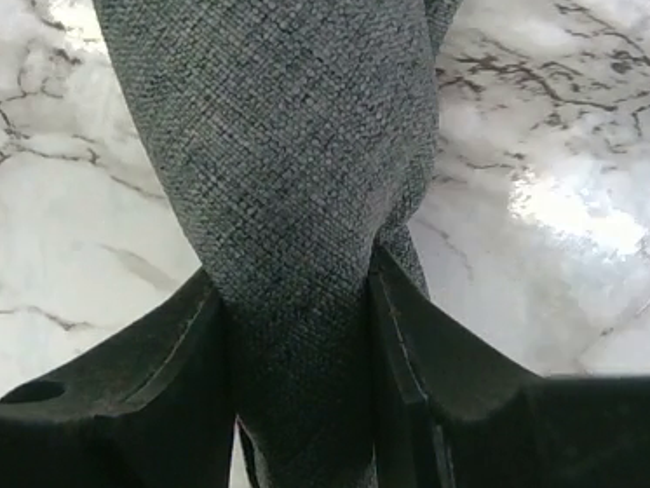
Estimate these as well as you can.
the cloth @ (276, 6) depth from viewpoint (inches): 3.8
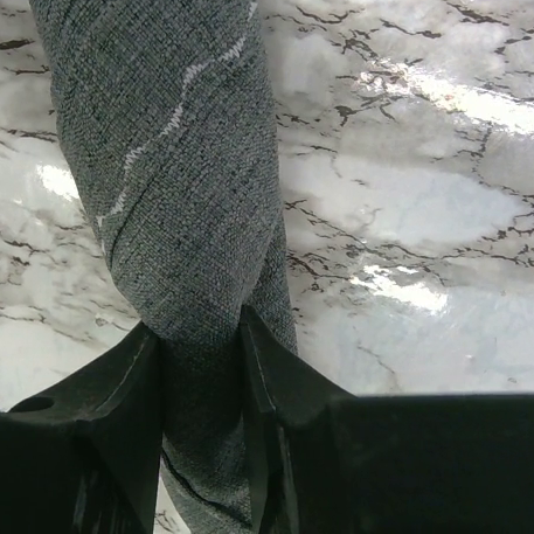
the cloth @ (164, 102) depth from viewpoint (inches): 3.9
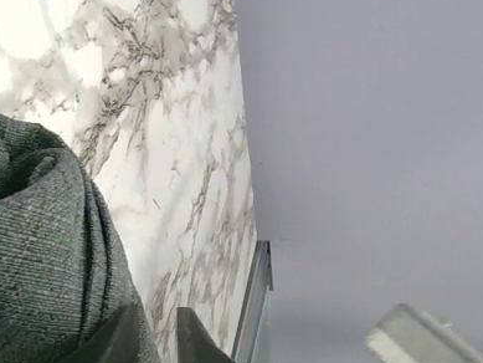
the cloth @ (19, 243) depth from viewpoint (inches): 4.0
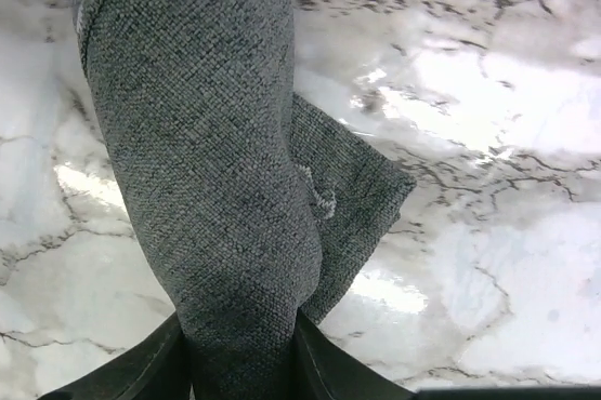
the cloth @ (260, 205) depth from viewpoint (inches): 4.2
